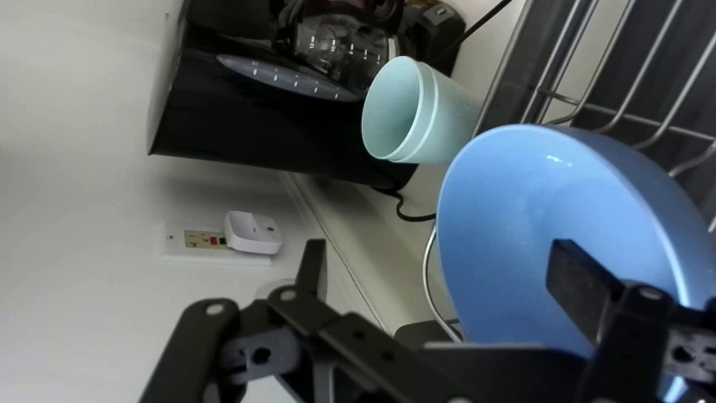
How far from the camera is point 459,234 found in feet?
0.890

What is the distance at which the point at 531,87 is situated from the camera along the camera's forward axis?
31.2cm

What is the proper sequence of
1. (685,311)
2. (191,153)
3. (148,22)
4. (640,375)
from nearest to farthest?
1. (640,375)
2. (685,311)
3. (191,153)
4. (148,22)

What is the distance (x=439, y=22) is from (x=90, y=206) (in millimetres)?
449

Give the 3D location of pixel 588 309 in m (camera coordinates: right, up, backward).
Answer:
(0.074, -0.034, -0.133)

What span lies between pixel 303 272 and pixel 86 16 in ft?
3.904

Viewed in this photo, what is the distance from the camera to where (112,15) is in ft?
3.364

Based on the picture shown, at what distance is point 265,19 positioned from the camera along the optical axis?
0.437 m

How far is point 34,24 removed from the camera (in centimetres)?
93.6

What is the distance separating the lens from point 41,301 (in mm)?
326

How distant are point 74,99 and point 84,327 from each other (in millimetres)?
506

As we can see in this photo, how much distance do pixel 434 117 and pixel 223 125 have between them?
8.84 inches

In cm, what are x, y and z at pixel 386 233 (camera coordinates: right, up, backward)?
(3.5, -3.9, -55.1)

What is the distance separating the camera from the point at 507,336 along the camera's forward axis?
253 millimetres

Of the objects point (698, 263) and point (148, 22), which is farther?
point (148, 22)

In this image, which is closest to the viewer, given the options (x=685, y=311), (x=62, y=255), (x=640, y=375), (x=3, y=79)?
(x=640, y=375)

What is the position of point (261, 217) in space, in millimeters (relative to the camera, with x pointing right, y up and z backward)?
(-124, -16, -510)

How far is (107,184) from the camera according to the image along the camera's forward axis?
498 mm

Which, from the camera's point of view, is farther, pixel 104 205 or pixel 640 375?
pixel 104 205

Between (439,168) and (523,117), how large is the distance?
0.187 meters

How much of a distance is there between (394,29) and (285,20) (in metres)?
0.133

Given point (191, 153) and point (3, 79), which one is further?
point (3, 79)

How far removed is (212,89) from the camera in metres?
0.404
